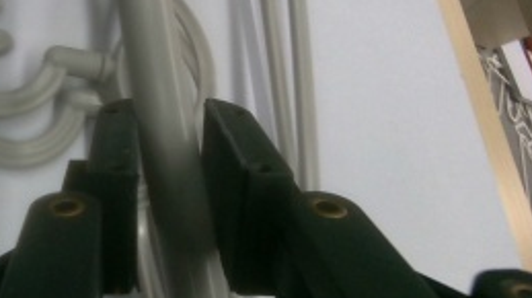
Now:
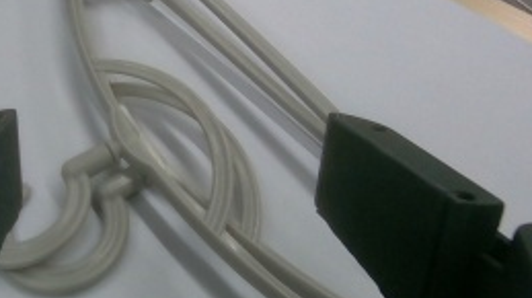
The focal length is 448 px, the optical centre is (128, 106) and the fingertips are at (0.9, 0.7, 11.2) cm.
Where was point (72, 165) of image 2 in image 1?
[60, 53]
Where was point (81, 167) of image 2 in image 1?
[66, 61]
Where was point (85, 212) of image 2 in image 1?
[43, 100]
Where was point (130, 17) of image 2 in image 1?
out of view
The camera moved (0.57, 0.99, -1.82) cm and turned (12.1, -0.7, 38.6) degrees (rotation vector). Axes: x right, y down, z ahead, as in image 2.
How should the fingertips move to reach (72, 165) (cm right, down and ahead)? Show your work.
Match in image 1: (60, 53)
Lens distortion: small
With the camera's turn undone = (60, 53) rotated by (-12.1, 0.7, -38.6) degrees = (77, 194)
Parallax in y = 194 - 165 = 29 px
Pixels from centre = 194 - 106 = 88 px
Depth = (focal length × move down - pixels from centre × move ahead) / parallax = (448 × 0.99 - 88 × (-1.82)) / 29 = (443.52 - (-160.16)) / 29 = 603.68 / 29 = 20.8 cm
Right of the camera = (x - centre x) × depth / focal length = (72 - 128) × 20.8 / 448 = -2.6 cm
Down from the camera = (y - centre y) × depth / focal length = (165 - 106) × 20.8 / 448 = 2.7 cm
From the fingertips = (right, down, depth) - fingertips = (-2.6, 2.7, 20.8) - (0.9, 0.7, 11.2) = (-3.5, 2.0, 9.6) cm
Is that point where the fingertips would close? no
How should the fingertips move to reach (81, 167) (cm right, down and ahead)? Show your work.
Match in image 1: (66, 61)
Lens distortion: small
With the camera's turn undone = (66, 61) rotated by (-12.1, 0.7, -38.6) degrees = (87, 196)
Parallax in y = 196 - 167 = 29 px
Pixels from centre = 196 - 106 = 90 px
Depth = (focal length × move down - pixels from centre × move ahead) / parallax = (448 × 0.99 - 90 × (-1.82)) / 29 = (443.52 - (-163.8)) / 29 = 607.32 / 29 = 20.9 cm
Right of the camera = (x - centre x) × depth / focal length = (81 - 128) × 20.9 / 448 = -2.2 cm
Down from the camera = (y - centre y) × depth / focal length = (167 - 106) × 20.9 / 448 = 2.8 cm
From the fingertips = (right, down, depth) - fingertips = (-2.2, 2.8, 20.9) - (0.9, 0.7, 11.2) = (-3.1, 2.1, 9.7) cm
Is that point where the fingertips would close? no
